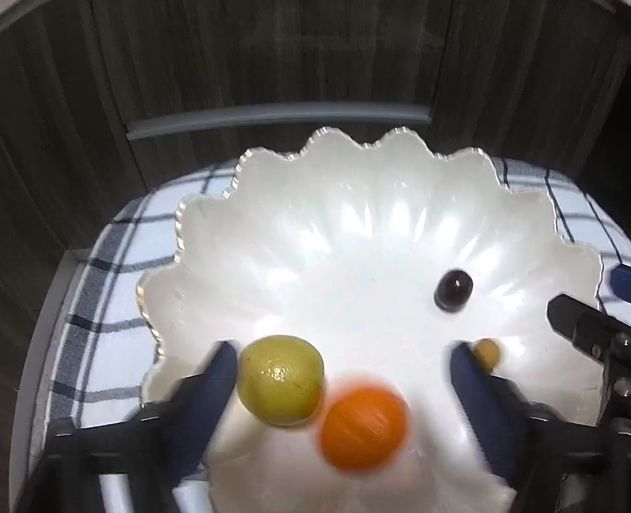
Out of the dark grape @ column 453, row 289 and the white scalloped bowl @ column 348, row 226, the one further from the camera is the white scalloped bowl.
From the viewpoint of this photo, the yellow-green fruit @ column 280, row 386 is 146 millimetres away.
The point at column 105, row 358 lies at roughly 196 millimetres from the camera.
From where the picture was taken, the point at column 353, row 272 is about 241 millimetres away.
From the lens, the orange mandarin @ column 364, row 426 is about 118 millimetres away.
